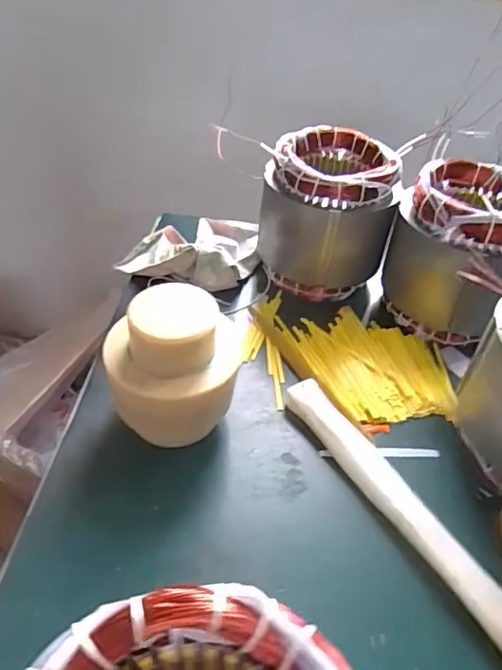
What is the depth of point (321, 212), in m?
0.58
